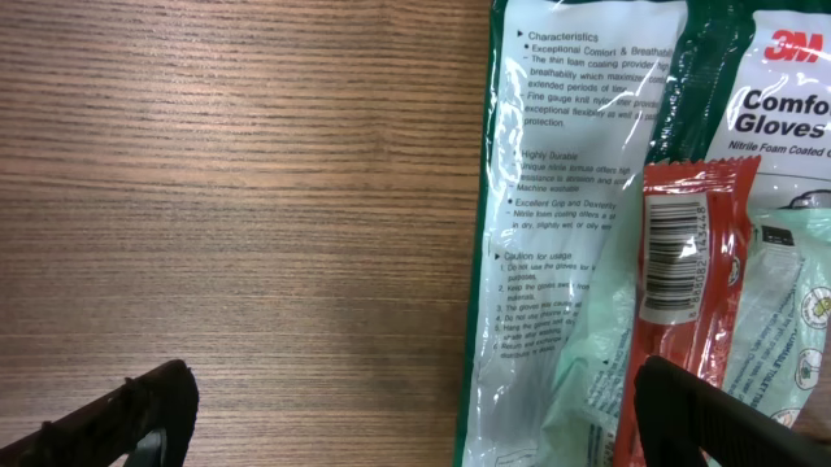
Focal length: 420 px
Gripper shoves the package at (578, 73) sideways, camera view: which way does it go, right or left?
=> right
To centre the red pack at (696, 222) by trimming the frame, which side should I trim, left or right?
=> left
Viewing this photo on a small screen that starts at the top and scrolls down, which of the package at (578, 73) or the red pack at (696, 222) comes into view last?
=> the red pack
